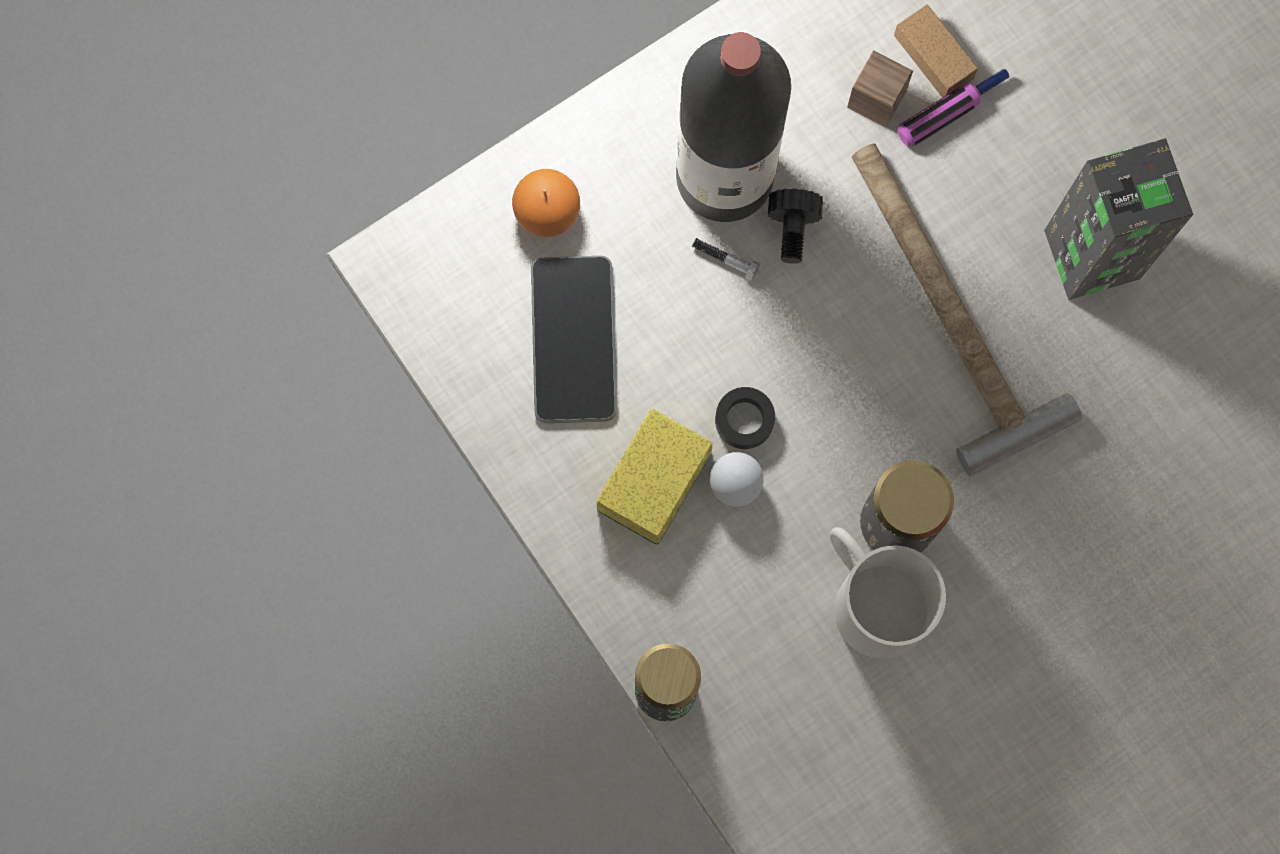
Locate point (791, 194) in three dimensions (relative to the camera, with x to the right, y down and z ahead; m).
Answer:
(0.133, -0.203, 2.018)

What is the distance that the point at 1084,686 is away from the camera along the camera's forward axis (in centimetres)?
197.9

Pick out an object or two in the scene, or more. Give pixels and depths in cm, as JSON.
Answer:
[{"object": "bottle", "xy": [731, 126], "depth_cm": 182.3}, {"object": "mug", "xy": [886, 597], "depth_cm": 199.0}]

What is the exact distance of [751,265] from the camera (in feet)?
6.682

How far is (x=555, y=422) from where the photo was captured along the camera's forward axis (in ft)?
6.624

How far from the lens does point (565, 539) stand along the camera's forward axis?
78.87 inches

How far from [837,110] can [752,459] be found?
13.35 inches

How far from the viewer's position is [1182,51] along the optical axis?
209.4 centimetres

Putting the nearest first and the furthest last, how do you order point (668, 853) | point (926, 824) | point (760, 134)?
point (760, 134) → point (926, 824) → point (668, 853)

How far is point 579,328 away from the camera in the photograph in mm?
2032

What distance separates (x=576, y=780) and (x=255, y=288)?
756mm

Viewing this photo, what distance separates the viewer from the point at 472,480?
293.5 centimetres

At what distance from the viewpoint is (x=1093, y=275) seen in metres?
1.974

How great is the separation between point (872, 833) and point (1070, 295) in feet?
1.646

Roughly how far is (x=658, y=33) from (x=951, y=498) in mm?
1322

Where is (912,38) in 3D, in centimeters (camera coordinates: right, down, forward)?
(24.4, -34.8, 206.6)

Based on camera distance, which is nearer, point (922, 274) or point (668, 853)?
point (922, 274)

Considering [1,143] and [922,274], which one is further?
[1,143]
